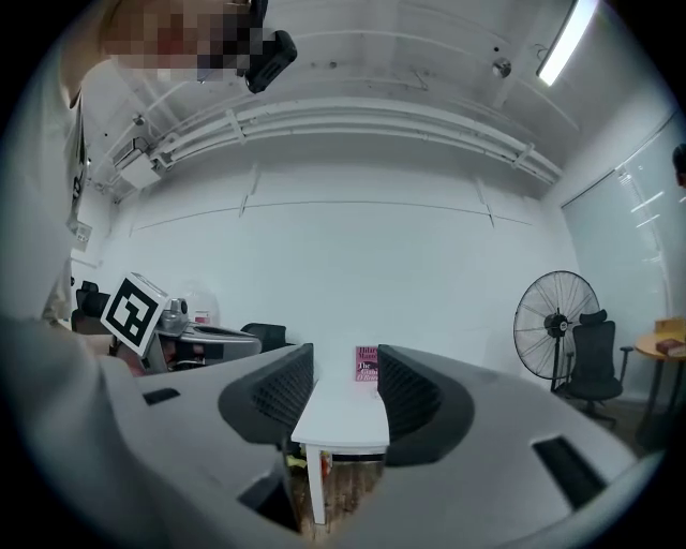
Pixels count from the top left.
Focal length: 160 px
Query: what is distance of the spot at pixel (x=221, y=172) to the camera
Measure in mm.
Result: 1528 mm.
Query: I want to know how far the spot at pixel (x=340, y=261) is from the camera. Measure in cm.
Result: 121.3 cm.
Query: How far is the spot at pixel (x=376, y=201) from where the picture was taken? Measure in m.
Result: 1.347 m.
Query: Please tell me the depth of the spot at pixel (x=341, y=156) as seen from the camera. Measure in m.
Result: 1.507 m.
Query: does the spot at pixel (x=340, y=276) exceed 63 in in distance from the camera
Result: No.
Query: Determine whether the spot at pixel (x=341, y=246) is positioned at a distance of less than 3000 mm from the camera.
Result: Yes.
